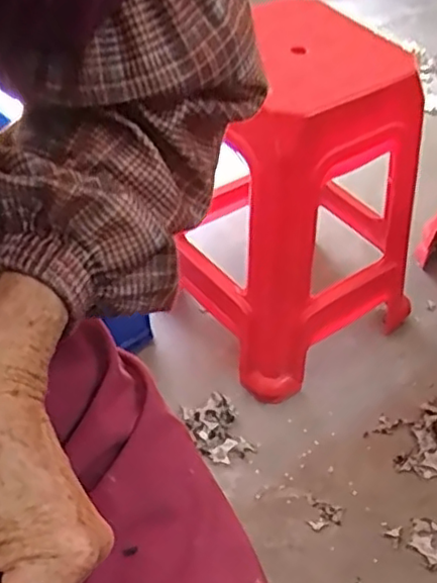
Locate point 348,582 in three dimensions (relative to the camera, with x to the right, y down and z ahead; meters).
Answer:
(0.197, 0.441, 0.885)

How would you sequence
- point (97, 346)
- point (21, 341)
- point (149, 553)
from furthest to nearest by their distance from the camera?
point (97, 346) → point (149, 553) → point (21, 341)

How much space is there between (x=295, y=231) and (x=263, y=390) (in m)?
0.309

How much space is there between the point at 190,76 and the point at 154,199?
0.054m

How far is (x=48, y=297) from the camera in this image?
27.8 centimetres

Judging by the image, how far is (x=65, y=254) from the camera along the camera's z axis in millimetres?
286

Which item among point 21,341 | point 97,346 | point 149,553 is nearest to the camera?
point 21,341

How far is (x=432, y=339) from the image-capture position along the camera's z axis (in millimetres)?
1274

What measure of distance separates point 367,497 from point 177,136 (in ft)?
2.719

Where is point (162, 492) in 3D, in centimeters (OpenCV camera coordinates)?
(-3.0, 10.7, 32.9)

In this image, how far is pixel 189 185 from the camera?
13.69 inches

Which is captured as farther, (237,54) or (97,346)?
(97,346)

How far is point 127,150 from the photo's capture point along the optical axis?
0.312 metres

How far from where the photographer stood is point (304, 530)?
0.955m

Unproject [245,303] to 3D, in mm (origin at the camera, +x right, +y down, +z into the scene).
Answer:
(49, 28, 1100)

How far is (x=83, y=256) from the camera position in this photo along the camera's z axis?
0.949ft

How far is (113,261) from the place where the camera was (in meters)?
0.296

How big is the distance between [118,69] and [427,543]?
87.6cm

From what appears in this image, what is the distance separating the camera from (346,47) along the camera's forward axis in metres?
1.052

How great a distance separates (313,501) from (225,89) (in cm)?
81.3

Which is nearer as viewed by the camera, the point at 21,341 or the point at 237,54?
the point at 21,341

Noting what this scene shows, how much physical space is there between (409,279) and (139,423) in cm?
112.7
